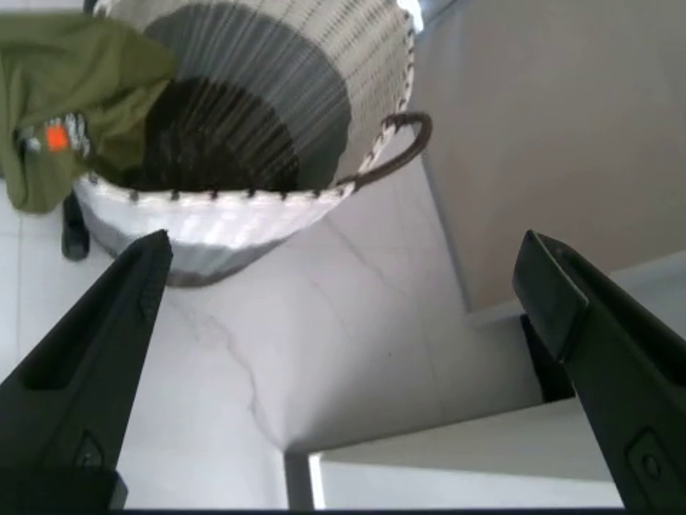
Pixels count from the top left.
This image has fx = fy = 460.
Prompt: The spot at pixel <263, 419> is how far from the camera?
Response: approximately 84.1 centimeters

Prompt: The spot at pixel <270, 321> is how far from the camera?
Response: approximately 90.7 centimeters

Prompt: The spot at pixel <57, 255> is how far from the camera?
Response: approximately 71.9 centimeters

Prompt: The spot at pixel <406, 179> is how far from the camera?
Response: approximately 126.7 centimeters

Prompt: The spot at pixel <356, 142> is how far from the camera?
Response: approximately 69.4 centimeters

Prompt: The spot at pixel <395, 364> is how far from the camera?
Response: approximately 105.6 centimeters

